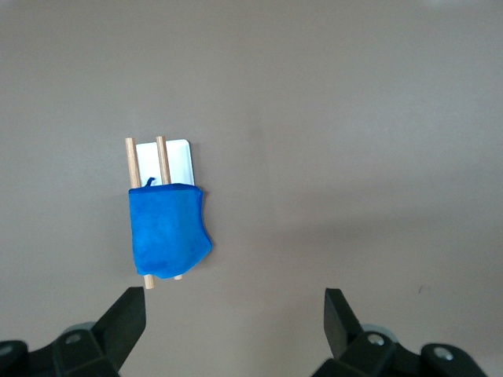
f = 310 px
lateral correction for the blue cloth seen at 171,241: left
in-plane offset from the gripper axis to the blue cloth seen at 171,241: left 12.6cm; down 4.9cm
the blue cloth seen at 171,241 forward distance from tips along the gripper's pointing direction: 33.5cm
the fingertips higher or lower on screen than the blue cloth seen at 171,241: lower
